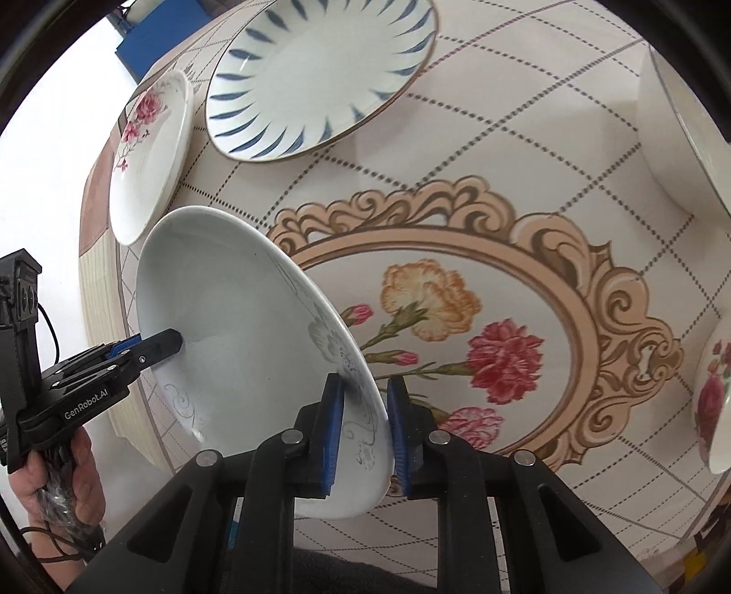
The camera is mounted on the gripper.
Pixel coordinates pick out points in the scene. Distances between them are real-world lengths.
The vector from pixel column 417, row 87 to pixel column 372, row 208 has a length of nine centimetres.
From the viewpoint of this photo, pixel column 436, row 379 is seventeen centimetres away.
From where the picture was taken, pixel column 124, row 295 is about thirty-one centimetres away.
